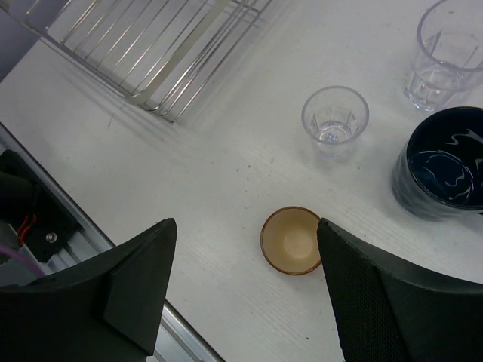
Would cropping away the right half of this picture keep the part of the dish rack @ (155,50) in view? yes
Moving the dark blue mug @ (436,180) away from the photo's centre by pulling: which side is the puller on, right or left? right
Moving sideways, through which edge could the dark blue mug @ (436,180) leave the frame after the shorter trip: left or right? right
Suppose a toy car drives from the dish rack @ (155,50) straight to the photo's right side. Does it have to cross the middle of the photo? yes
